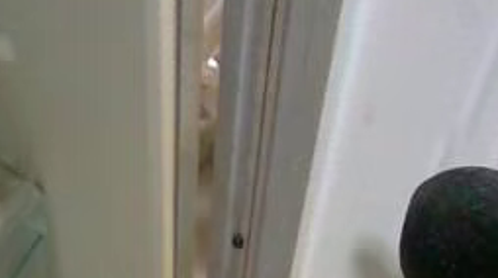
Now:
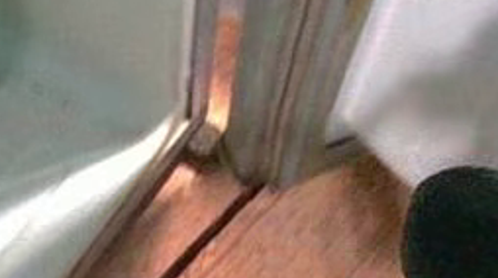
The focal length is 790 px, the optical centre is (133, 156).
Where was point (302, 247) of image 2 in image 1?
out of view
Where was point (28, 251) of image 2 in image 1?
out of view
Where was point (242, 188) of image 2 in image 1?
out of view
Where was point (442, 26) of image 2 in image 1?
out of view
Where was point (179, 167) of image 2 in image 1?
out of view
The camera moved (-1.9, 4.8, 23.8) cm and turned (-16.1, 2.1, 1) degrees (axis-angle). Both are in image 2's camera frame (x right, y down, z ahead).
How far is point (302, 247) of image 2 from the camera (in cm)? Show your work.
Match in image 1: out of view, so can't triangulate
Depth by eye ≈ 41.4 cm
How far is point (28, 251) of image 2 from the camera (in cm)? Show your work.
Match in image 1: out of view, so can't triangulate
Depth by eye ≈ 34.8 cm
